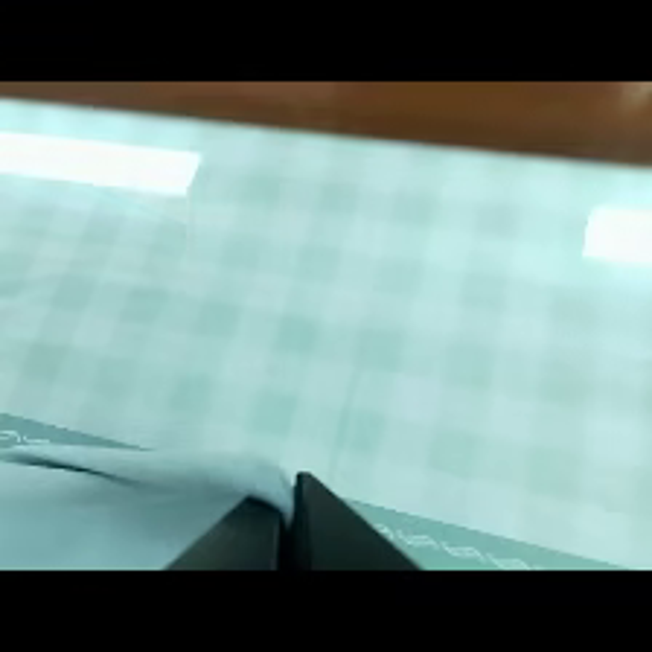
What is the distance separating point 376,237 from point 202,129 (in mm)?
234

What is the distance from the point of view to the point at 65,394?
0.626 meters

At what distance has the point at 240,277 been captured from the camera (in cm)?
64.7

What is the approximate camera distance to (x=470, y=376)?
57.1 centimetres

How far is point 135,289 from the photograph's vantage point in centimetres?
66.1

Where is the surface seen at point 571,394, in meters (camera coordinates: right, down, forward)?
(0.238, 0.026, 0.549)

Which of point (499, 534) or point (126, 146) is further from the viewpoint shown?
point (126, 146)

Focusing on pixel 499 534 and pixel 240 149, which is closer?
pixel 499 534

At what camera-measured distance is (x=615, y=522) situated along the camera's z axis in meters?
0.503

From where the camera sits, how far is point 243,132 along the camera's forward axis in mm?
715

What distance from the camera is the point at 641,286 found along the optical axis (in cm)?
57.6

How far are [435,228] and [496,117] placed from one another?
0.138m

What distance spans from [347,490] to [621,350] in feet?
0.838

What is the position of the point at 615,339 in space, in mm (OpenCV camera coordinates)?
(279, -19, 561)

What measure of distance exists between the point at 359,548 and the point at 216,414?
0.461 meters

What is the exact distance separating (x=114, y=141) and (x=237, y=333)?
0.281m

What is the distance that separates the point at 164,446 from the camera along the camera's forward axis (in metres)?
0.592

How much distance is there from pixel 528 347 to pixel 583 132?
0.759ft

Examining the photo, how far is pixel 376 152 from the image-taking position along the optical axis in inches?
26.53

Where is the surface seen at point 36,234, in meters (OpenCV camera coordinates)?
(-0.260, -0.135, 0.703)
